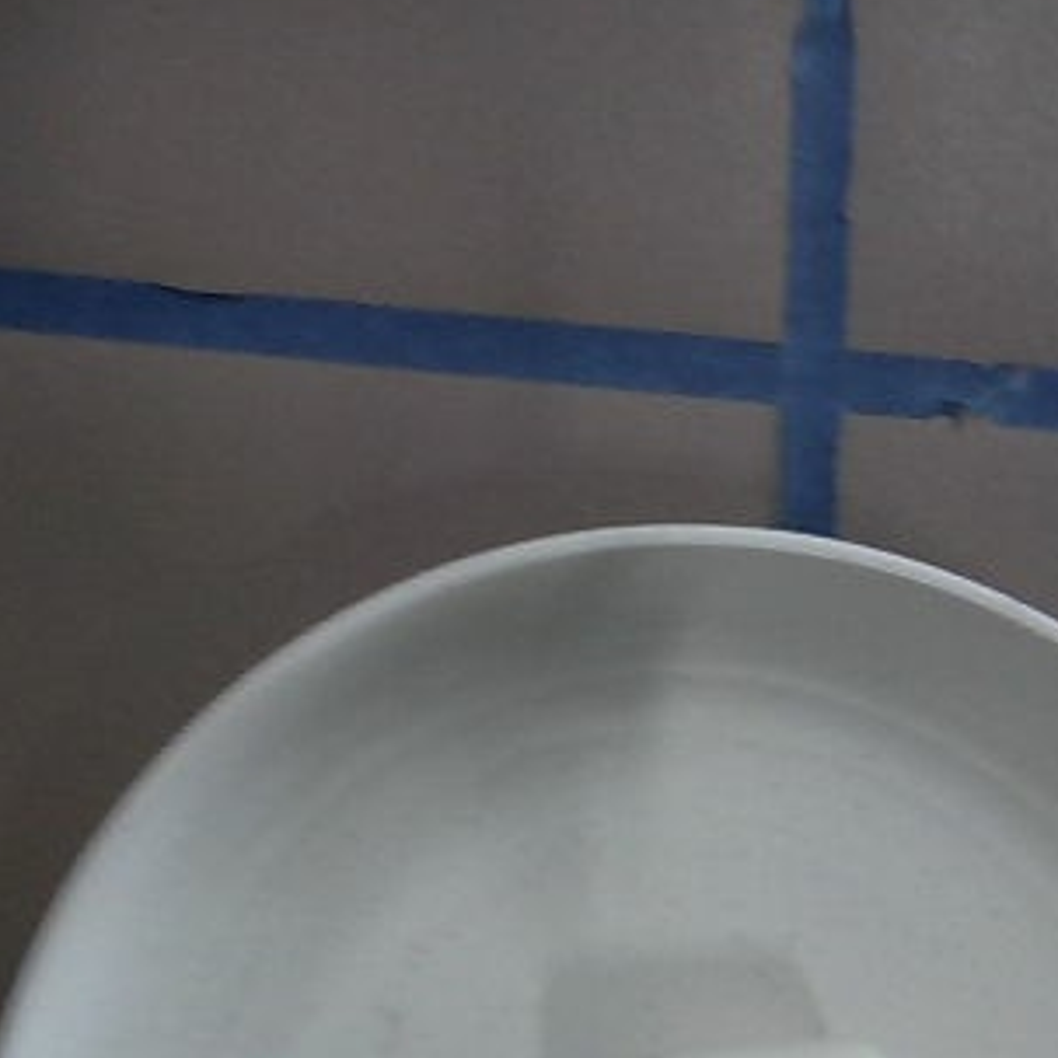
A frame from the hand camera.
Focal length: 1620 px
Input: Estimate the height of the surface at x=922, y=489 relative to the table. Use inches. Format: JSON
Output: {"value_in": 0.0}
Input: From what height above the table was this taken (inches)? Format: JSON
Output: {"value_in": 9.8}
